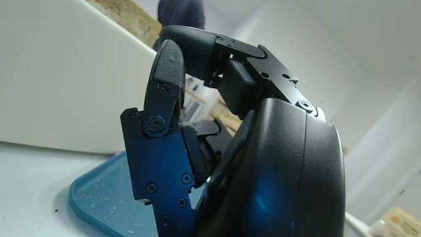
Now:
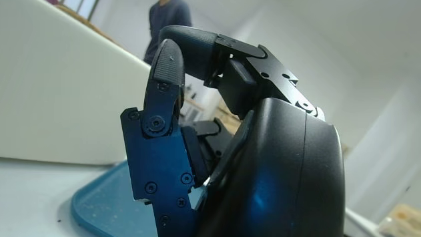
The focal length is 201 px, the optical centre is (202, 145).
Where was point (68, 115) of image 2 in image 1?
[69, 99]
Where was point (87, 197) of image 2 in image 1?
[86, 187]
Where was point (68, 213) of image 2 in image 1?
[66, 202]
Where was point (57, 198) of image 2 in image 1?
[54, 186]
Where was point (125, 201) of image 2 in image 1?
[124, 191]
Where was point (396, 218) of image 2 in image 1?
[389, 221]
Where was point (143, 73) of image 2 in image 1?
[149, 60]
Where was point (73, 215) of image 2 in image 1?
[71, 205]
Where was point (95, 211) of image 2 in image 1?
[94, 202]
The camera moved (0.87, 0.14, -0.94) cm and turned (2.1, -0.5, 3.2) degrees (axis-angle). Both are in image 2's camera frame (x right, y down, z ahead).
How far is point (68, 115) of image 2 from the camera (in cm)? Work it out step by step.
Same point in image 1: (69, 99)
Lens distortion: small
With the camera's turn undone = (69, 99) rotated by (-2.1, 0.5, -3.2) degrees = (70, 114)
Shift in x = 70 - 68 = 2 px, too small to triangulate
Estimated depth ~ 22.2 cm
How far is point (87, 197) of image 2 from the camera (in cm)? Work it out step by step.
Same point in image 1: (86, 187)
Lens distortion: small
With the camera's turn undone = (86, 187) rotated by (-2.1, 0.5, -3.2) degrees = (90, 201)
Shift in y = 201 - 197 = 4 px, too small to triangulate
Estimated depth ~ 22.6 cm
